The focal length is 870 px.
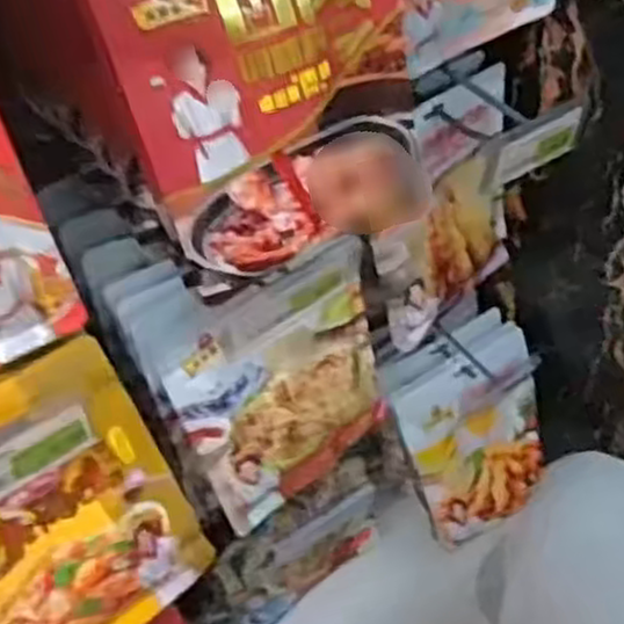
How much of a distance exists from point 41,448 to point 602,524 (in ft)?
1.118

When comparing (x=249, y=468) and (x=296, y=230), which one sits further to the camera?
(x=249, y=468)

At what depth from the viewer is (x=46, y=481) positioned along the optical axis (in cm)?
57.1

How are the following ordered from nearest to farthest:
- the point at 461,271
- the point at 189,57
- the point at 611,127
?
the point at 189,57, the point at 611,127, the point at 461,271

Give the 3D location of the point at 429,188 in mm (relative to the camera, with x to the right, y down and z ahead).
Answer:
(95, -99, 690)

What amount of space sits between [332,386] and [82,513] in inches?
7.66

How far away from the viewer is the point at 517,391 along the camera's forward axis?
35.89 inches

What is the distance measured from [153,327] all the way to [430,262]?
10.38 inches

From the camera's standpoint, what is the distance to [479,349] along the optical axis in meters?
0.909

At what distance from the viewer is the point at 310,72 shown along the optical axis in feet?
1.498

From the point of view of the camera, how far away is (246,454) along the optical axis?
2.153 feet

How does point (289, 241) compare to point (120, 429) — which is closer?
point (289, 241)

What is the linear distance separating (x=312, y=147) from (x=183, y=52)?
0.088 meters

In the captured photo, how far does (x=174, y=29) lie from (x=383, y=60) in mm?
126

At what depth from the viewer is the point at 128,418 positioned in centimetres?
58.3

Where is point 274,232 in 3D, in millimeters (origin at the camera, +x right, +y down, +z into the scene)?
(-20, -45, 493)

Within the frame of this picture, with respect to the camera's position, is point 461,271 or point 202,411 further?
point 461,271

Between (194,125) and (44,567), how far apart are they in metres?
0.310

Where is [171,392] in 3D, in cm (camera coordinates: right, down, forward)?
(-9.0, 5.2, 59.2)

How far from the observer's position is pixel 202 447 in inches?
24.67

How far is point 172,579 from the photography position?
659 mm

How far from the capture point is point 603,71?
0.634m

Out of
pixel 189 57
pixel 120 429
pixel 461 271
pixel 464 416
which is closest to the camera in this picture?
pixel 189 57
